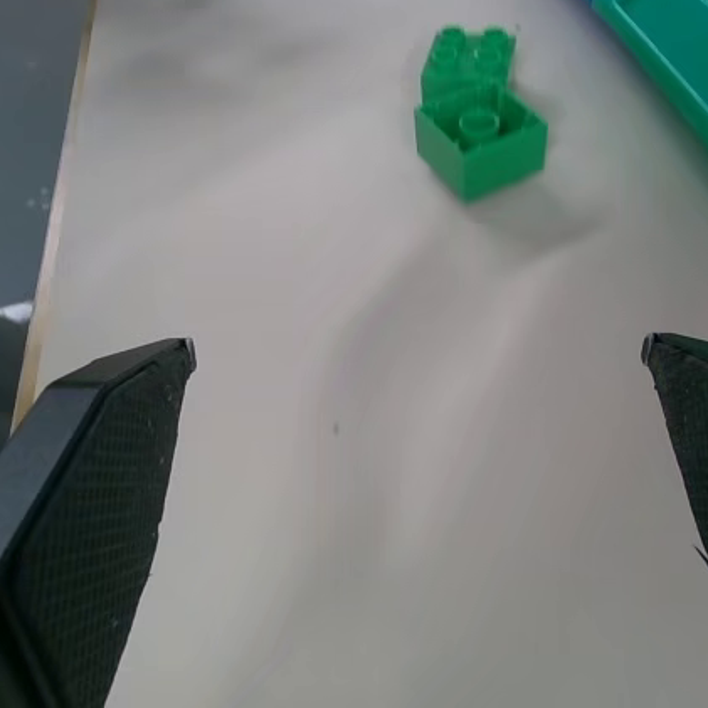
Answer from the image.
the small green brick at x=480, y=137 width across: 39 mm
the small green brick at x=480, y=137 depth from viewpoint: 214 mm
